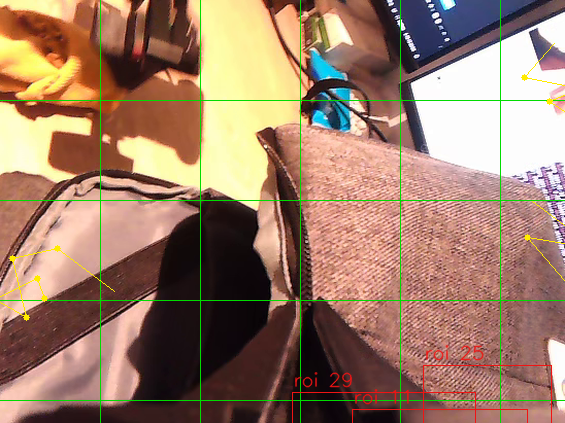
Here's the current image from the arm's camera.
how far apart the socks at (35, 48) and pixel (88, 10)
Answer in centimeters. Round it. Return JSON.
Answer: {"estimate_cm": 12}
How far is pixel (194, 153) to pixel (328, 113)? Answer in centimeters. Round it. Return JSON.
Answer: {"estimate_cm": 23}
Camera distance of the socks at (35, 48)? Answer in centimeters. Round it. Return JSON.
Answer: {"estimate_cm": 32}
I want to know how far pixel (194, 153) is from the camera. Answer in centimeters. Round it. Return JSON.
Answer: {"estimate_cm": 46}
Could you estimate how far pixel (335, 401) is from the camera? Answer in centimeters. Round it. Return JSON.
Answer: {"estimate_cm": 9}
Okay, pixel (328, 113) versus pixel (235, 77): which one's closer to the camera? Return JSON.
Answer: {"estimate": "pixel (235, 77)"}
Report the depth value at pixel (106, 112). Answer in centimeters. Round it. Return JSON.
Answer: {"estimate_cm": 39}
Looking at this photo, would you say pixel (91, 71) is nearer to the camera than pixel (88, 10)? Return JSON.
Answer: {"estimate": true}
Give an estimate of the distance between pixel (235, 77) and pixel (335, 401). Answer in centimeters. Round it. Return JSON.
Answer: {"estimate_cm": 49}
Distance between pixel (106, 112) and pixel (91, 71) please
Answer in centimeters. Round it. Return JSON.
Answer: {"estimate_cm": 5}
